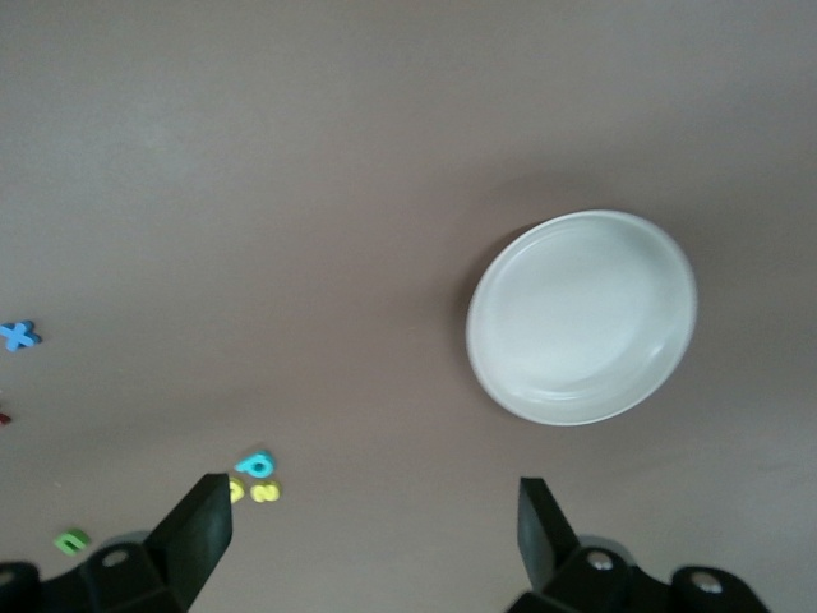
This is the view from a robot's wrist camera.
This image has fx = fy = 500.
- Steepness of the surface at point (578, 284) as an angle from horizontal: 0°
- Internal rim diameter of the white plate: 18.9 centimeters
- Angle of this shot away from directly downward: 19°
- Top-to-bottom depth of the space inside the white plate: 2.0 centimeters
